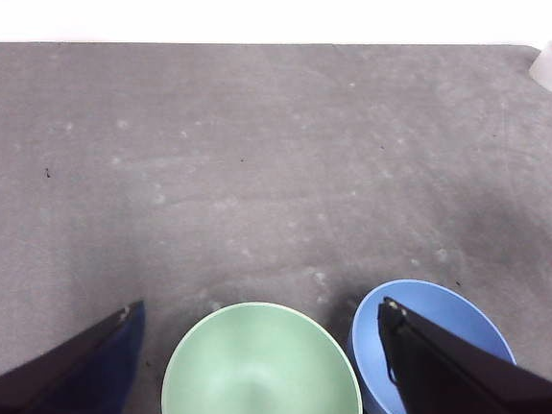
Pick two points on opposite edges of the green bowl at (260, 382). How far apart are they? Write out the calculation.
Actual span ~ 14.8 cm
Opposite edges: (164, 378), (355, 378)
Span in pixels = 355 - 164 = 191 px
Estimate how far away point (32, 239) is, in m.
0.454
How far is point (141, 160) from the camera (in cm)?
55.7
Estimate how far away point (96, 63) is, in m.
0.671
